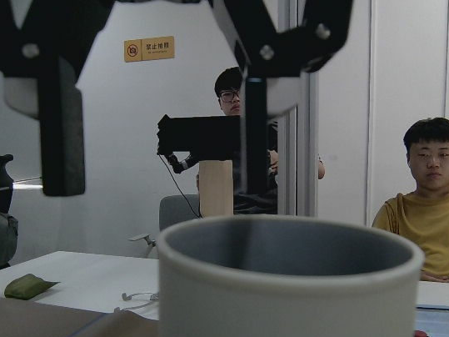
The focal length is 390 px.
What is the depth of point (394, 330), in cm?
10.0
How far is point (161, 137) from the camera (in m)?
1.396
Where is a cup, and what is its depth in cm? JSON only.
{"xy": [278, 304], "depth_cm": 8.8}
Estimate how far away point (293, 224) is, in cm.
16.2
